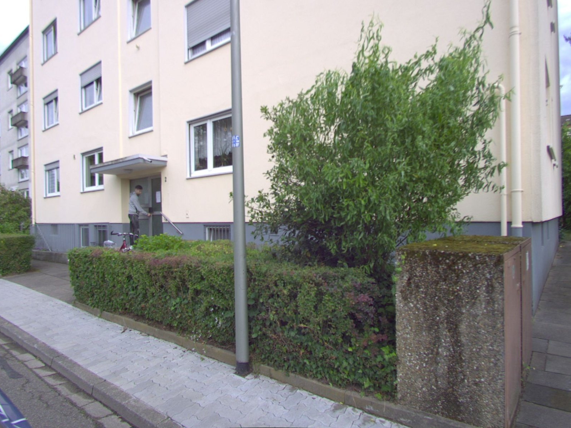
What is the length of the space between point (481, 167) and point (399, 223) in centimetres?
100

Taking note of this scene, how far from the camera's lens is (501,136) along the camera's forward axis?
9.80ft

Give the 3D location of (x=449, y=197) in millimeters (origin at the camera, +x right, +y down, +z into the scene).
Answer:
(1299, -128, 2874)

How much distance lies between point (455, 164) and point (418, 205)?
1.41 ft

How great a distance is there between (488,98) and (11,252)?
1052cm

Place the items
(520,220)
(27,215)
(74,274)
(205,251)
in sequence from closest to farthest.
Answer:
(520,220) < (205,251) < (74,274) < (27,215)

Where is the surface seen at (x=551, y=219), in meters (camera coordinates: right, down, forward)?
(3.14, 0.06, 4.33)

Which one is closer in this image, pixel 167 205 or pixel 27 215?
pixel 167 205

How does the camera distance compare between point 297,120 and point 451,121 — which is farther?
point 297,120

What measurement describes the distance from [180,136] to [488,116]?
7.17m

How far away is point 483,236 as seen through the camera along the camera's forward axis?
3.01 m

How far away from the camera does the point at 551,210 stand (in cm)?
429

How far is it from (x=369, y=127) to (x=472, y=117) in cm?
79

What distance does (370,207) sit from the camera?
274cm

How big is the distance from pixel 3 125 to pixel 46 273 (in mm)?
23299

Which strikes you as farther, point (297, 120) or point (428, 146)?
point (297, 120)

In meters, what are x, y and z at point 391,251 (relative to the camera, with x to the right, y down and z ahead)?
(0.84, 0.29, 2.86)

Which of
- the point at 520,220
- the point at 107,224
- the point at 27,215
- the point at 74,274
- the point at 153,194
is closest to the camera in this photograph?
the point at 520,220

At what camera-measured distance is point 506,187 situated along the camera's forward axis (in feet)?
10.1

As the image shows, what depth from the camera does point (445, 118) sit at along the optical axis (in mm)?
2700

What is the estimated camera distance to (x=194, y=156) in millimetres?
8591

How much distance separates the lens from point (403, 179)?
104 inches

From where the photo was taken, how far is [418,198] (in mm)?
2691
